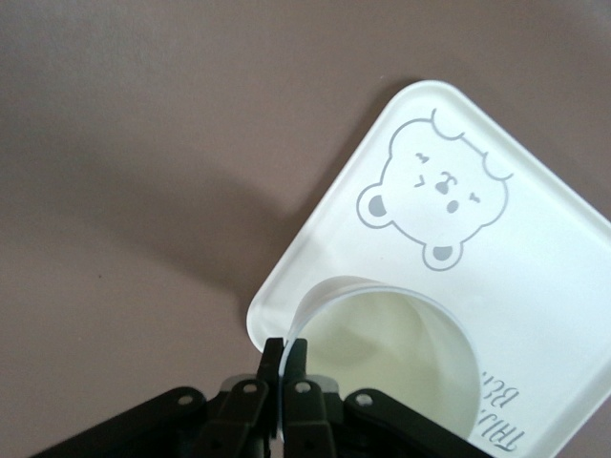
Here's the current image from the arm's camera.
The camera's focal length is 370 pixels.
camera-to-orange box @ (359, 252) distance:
no orange box in view
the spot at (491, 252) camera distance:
276 mm
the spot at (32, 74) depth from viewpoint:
215 mm
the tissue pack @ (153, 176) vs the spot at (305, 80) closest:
not in the image
